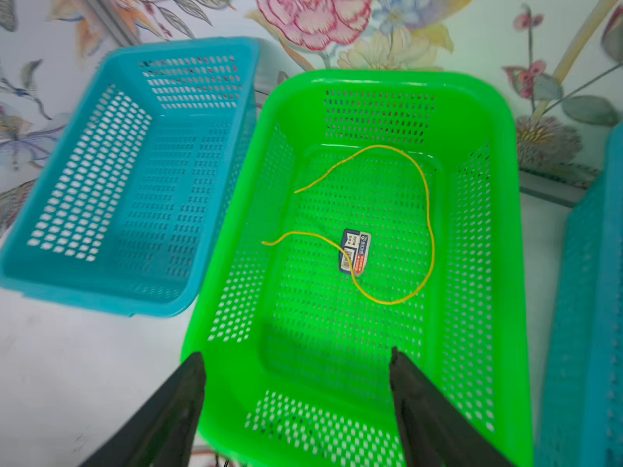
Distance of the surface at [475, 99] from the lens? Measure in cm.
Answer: Its depth is about 28.1 cm.
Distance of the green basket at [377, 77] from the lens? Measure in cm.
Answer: Its depth is about 30.4 cm.
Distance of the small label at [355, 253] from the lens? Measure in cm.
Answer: Its depth is about 32.6 cm.
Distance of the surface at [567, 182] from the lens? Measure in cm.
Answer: Its depth is about 34.6 cm.
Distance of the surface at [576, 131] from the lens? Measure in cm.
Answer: Its depth is about 29.2 cm.
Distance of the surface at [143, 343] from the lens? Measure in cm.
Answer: Its depth is about 33.2 cm.
